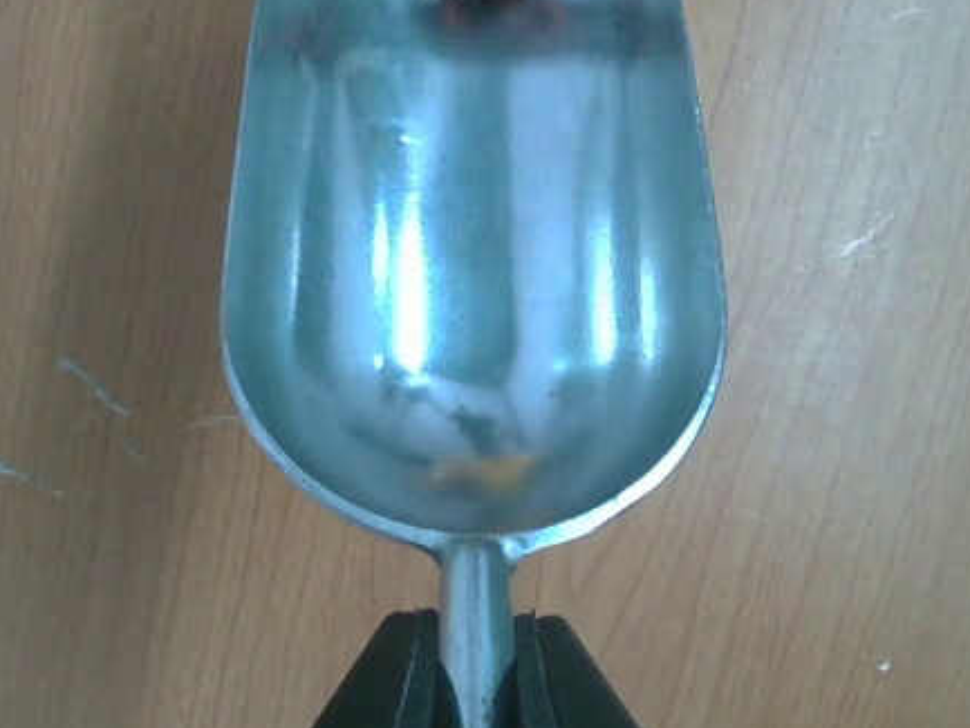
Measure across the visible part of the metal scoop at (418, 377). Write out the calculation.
Real size ≈ 5.5 cm
Edge pixels: (229, 377), (717, 377)
Size in the image = 717 - 229 = 488 px
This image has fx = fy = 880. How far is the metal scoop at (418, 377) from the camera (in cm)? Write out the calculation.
Distance = focal length × real size / size in the image = 880 × 5.5 / 488 = 9.9 cm
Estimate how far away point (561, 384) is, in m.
0.101
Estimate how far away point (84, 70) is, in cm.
20.6
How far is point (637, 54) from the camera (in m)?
0.113
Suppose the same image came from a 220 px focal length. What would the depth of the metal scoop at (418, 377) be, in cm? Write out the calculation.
Distance = focal length × real size / size in the image = 220 × 5.5 / 488 = 2.5 cm
